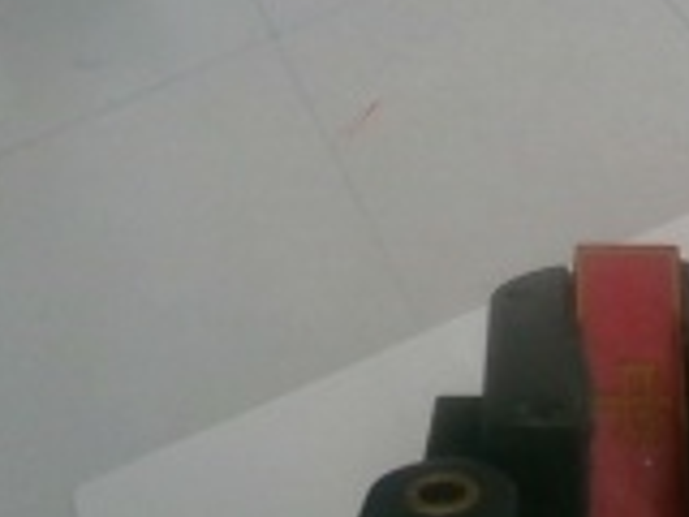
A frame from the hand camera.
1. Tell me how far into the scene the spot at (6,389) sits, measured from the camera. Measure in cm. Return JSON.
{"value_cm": 21.9}
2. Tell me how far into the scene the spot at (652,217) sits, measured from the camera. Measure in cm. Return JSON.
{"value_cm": 19.4}
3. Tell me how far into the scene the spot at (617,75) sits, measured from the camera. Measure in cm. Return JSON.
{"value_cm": 21.8}
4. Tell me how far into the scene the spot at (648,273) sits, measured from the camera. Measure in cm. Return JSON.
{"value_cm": 9.8}
